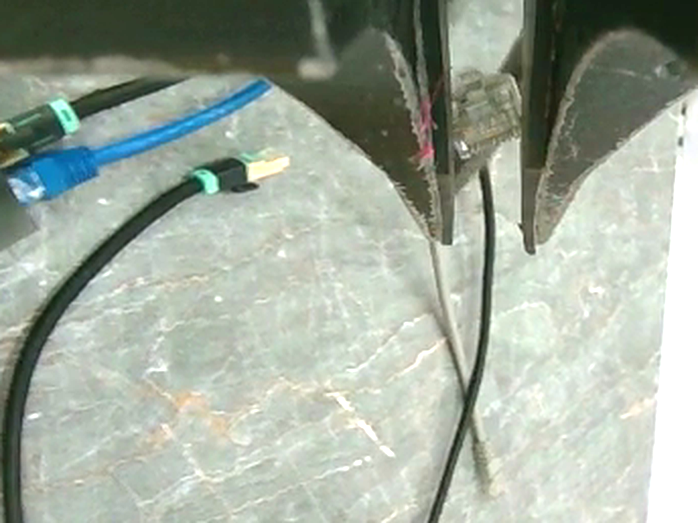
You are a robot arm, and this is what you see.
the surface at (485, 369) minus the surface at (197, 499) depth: 14.2 cm
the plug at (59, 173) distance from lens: 28.8 cm
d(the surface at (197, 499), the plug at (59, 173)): 14.7 cm
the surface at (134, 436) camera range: 32.6 cm
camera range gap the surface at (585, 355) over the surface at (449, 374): 11.0 cm
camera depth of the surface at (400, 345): 43.2 cm
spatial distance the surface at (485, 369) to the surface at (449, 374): 3.6 cm
